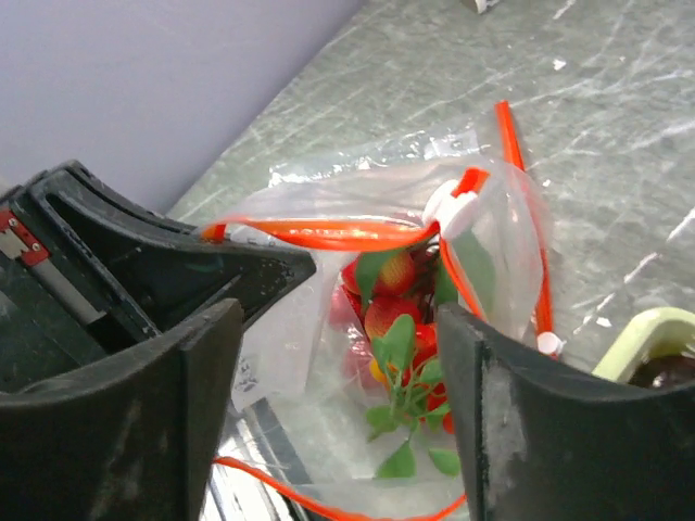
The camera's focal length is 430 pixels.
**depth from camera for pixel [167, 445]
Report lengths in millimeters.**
91 mm

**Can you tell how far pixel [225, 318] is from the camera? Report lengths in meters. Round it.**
0.13 m

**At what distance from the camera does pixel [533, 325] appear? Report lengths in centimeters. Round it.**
32 cm

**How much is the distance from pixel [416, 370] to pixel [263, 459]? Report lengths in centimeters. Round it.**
23 cm

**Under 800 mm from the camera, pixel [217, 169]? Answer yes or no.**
yes

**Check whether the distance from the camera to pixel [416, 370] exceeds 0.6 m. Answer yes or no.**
no

